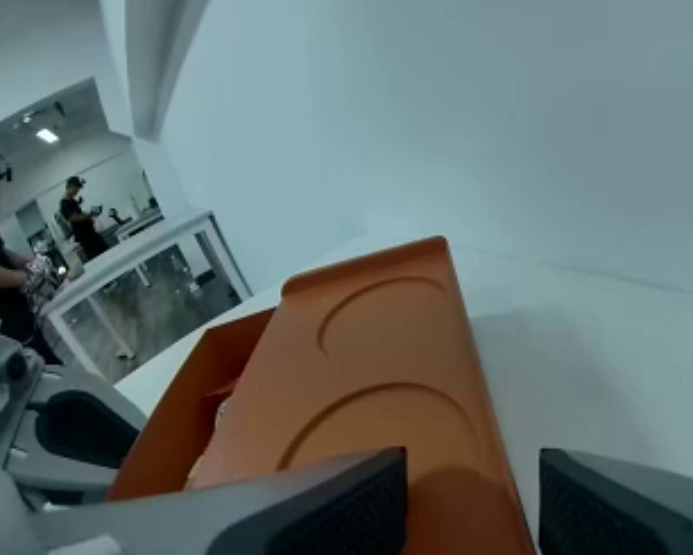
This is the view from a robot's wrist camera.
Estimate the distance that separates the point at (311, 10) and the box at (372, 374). 0.501 metres
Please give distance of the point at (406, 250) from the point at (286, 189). 0.654 metres
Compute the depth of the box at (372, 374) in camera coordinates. 0.145 metres
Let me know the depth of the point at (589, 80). 0.190 metres
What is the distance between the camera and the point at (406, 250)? 0.210 metres
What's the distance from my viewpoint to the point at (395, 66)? 0.359 metres
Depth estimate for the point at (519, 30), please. 0.219 metres
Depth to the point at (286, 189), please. 0.813 metres
